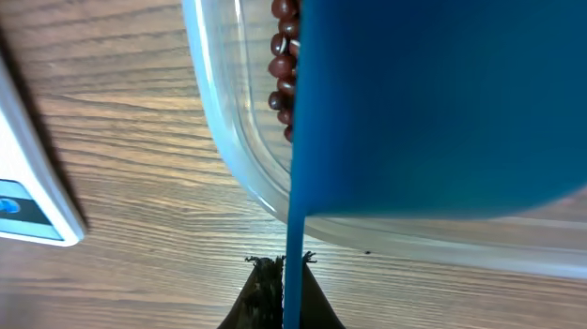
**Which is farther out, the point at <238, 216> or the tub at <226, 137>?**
The point at <238, 216> is further.

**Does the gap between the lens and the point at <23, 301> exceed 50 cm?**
no

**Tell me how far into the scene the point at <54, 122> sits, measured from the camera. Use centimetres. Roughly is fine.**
The depth is 18 cm.

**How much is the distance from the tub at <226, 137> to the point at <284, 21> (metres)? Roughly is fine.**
About 0.07 m.

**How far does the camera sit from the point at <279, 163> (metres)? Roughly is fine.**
0.16 m.

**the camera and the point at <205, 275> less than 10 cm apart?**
no

